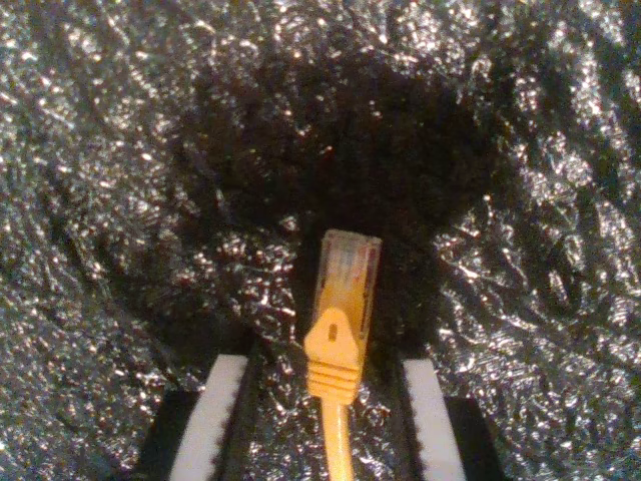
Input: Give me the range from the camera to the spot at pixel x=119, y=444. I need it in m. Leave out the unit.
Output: 0.149
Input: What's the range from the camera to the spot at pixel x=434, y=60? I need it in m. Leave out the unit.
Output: 0.118
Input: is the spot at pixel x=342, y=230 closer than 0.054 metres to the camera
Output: No.
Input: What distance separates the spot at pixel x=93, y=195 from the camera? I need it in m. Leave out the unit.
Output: 0.123
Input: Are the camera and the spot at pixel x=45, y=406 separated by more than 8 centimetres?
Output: Yes.
